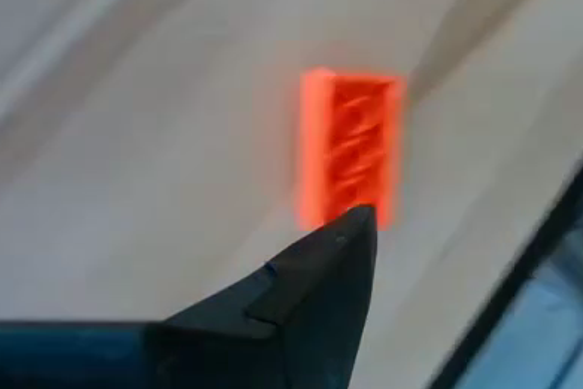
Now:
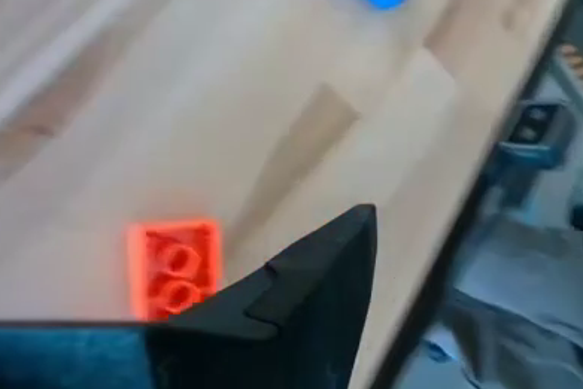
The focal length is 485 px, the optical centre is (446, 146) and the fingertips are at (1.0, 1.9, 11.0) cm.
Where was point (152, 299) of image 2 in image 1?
[328, 155]
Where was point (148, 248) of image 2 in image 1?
[328, 98]
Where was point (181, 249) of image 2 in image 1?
[354, 107]
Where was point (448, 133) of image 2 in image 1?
out of view
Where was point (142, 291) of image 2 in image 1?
[319, 145]
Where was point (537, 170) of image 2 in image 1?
out of view
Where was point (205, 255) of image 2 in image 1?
[382, 114]
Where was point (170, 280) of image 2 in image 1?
[343, 139]
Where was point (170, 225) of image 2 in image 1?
[352, 76]
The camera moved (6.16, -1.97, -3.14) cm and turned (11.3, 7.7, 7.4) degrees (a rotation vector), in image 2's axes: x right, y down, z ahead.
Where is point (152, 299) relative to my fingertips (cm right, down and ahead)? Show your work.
Same point in image 1: (328, 155)
Lens distortion: small
Without the rotation = (328, 155) rotated by (-11.3, -7.7, -7.4) degrees = (261, 276)
Disparity in x = 261 - 152 = 109 px
Pixels from centre = 261 - 446 = -185 px
Depth = (focal length * move right - pixels from centre * move ahead) / disparity = (485 * 6.16 - (-185) * (-3.14)) / 109 = (2987.6 - 580.9) / 109 = 2406.7 / 109 = 22.1 cm
Right of the camera ≈ -13.6 cm
Down from the camera ≈ 7.1 cm
Offset = (right, down, depth) - fingertips = (-13.6, 7.1, 22.1) - (1.0, 1.9, 11.0) = (-14.6, 5.2, 11.1) cm
Between the fingers? no
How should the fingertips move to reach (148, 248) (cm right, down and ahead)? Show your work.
Same point in image 1: (328, 98)
Lens distortion: small
Without the rotation = (328, 98) rotated by (-11.3, -7.7, -7.4) degrees = (256, 215)
Disparity in x = 256 - 148 = 108 px
Pixels from centre = 256 - 446 = -190 px
Depth = (focal length * move right - pixels from centre * move ahead) / disparity = (485 * 6.16 - (-190) * (-3.14)) / 108 = (2987.6 - 596.6) / 108 = 2391 / 108 = 22.1 cm
Right of the camera ≈ -13.8 cm
Down from the camera ≈ 4.7 cm
Offset = (right, down, depth) - fingertips = (-13.8, 4.7, 22.1) - (1.0, 1.9, 11.0) = (-14.8, 2.8, 11.1) cm
Between the fingers? no
